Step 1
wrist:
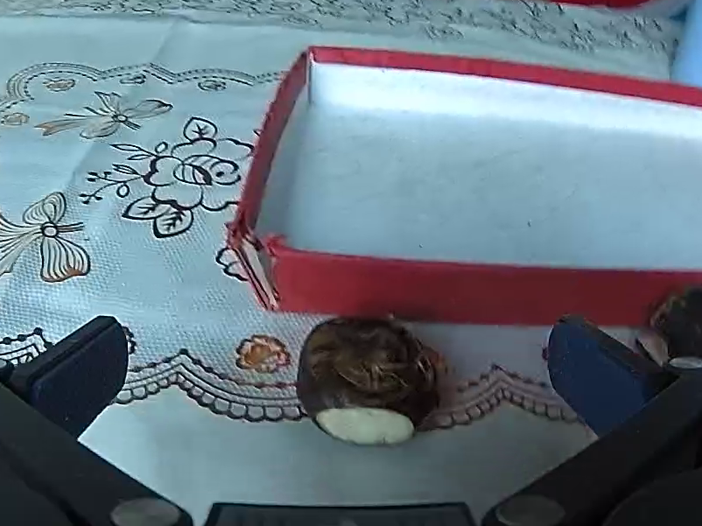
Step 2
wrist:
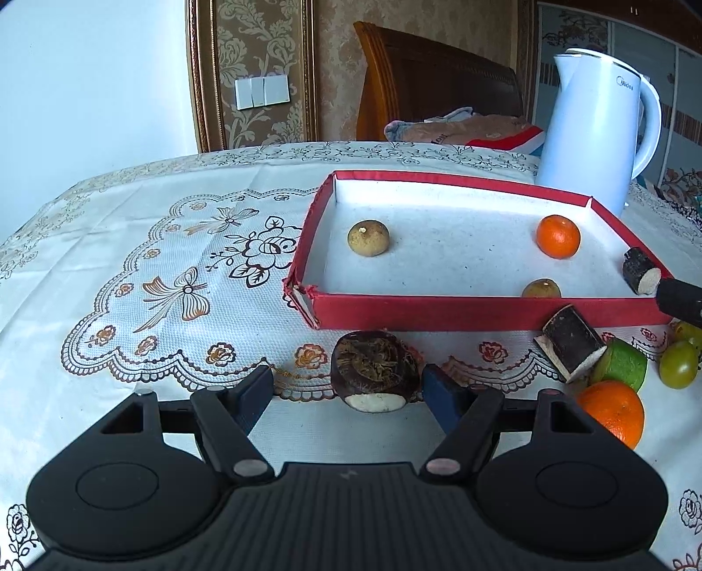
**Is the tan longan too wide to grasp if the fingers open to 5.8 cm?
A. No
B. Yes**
A

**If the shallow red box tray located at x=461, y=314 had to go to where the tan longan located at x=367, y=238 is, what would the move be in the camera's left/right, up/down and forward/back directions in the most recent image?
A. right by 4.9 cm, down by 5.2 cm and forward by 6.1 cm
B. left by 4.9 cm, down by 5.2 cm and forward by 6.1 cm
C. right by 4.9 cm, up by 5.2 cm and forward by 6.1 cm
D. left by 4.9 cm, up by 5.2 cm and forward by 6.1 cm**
D

